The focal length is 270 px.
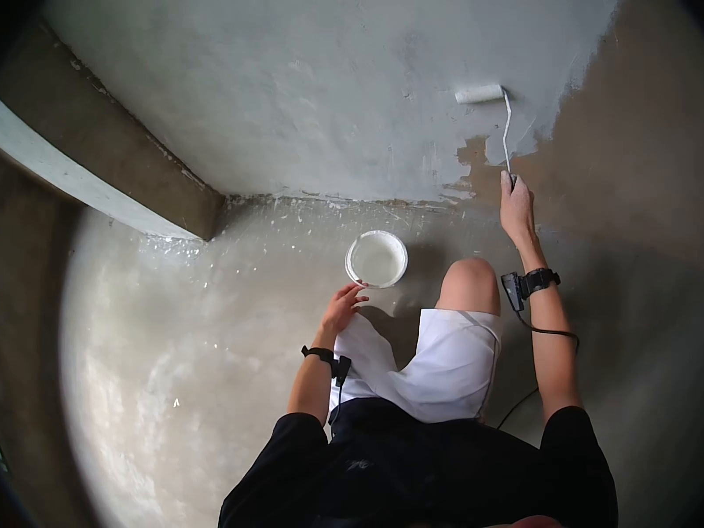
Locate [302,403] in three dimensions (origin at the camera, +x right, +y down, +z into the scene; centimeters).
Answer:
(-9.2, 25.3, 43.8)

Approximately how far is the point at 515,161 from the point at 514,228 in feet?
1.056

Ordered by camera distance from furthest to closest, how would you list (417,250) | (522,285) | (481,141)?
(417,250)
(481,141)
(522,285)

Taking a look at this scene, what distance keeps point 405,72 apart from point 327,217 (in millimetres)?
680

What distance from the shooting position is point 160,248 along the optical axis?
1.136 metres

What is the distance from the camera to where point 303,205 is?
1065 millimetres

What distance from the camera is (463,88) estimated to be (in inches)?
16.26

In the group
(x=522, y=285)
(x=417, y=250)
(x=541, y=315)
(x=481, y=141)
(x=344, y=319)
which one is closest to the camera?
(x=541, y=315)

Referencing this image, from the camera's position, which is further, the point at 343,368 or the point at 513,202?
the point at 343,368

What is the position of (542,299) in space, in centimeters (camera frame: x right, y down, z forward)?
(31.8, 6.0, 36.9)

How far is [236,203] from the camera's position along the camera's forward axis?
112.7 cm

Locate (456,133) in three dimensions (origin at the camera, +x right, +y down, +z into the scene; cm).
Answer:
(24.7, -31.4, 56.0)

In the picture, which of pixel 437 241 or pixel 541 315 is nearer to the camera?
pixel 541 315

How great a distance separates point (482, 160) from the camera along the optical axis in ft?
2.067

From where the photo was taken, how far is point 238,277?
1.028 metres

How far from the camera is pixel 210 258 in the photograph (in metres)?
1.081

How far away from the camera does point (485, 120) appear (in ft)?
1.607

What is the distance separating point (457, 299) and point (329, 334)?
0.341m

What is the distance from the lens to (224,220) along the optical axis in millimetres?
1120

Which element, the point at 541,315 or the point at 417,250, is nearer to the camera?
the point at 541,315

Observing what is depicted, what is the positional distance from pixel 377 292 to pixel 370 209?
32.5 cm

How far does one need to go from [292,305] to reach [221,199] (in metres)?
0.598

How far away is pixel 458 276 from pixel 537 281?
0.144 meters
